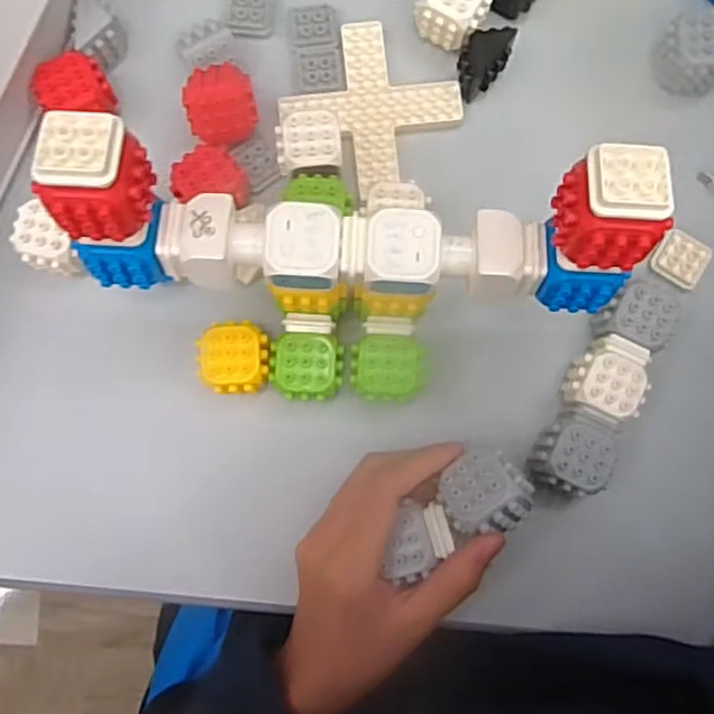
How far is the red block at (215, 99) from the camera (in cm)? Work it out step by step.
Endpoints: (227, 62), (227, 148)
Real size ≈ 4.7 cm
Apparent size = 148 - 62 = 86 px
Focal length ≈ 720 px
Distance = focal length · real size / apparent size = 720 · 4.7 / 86 = 39.3 cm
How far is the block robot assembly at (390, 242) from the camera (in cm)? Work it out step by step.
Endpoints: (32, 166), (673, 194)
Real size ≈ 28.1 cm
Apparent size = √((673 - 32)² + (194 - 166)²) = 642 px
Distance = focal length · real size / apparent size = 720 · 28.1 / 642 = 31.5 cm
